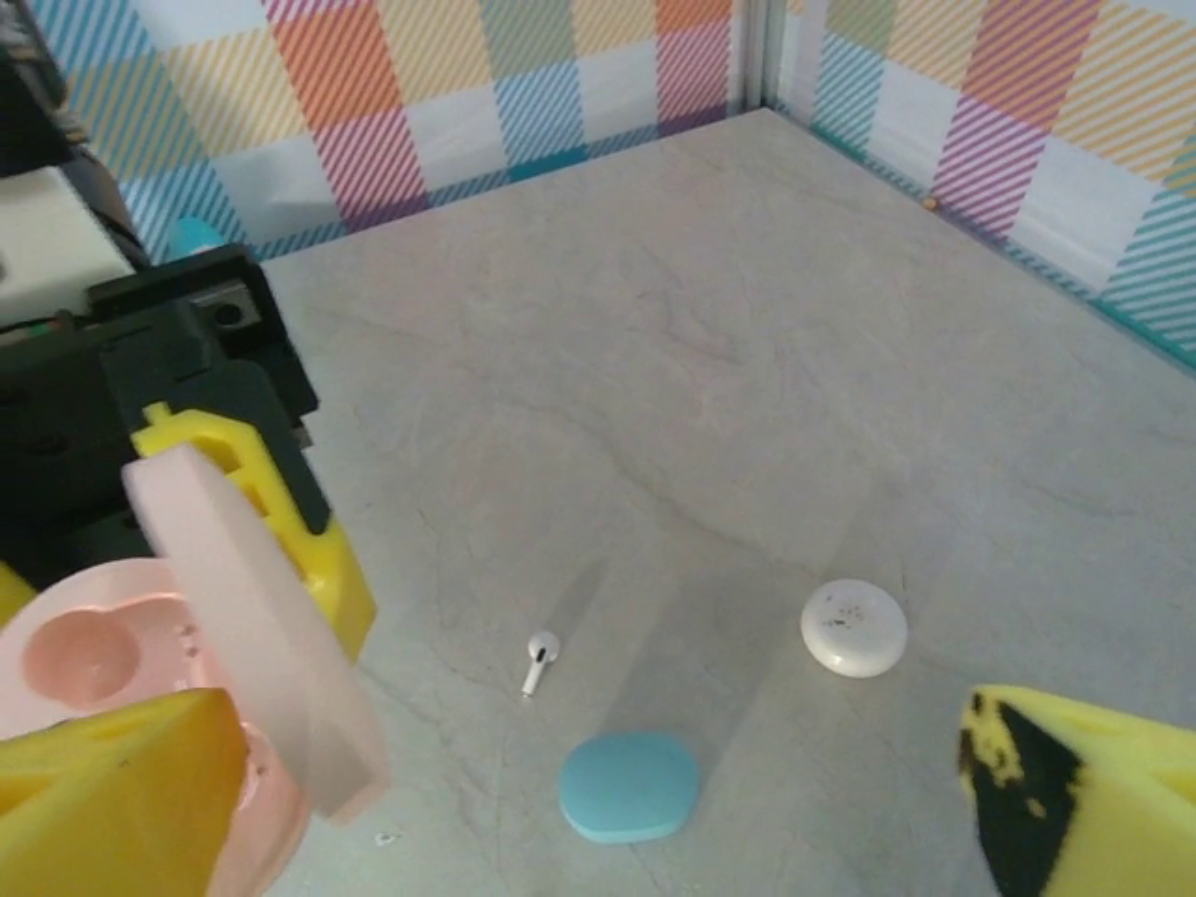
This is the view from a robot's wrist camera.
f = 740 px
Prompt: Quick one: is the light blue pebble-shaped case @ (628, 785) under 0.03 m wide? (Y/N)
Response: N

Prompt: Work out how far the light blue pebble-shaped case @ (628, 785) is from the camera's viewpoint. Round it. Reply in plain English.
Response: Estimated at 0.31 m.

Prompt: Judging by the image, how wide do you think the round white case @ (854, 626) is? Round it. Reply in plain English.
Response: Roughly 0.05 m.

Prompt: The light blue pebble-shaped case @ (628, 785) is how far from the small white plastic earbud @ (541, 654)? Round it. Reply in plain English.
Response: approx 0.08 m

